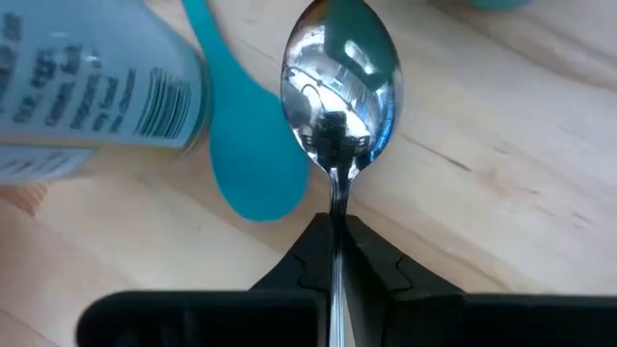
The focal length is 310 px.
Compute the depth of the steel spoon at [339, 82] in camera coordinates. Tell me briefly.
It's roughly 10.0 centimeters from the lens.
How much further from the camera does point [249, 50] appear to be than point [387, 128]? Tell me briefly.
The gap is 2.0 centimeters.
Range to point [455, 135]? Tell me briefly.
Point [455, 135] sits about 11.8 centimeters away.
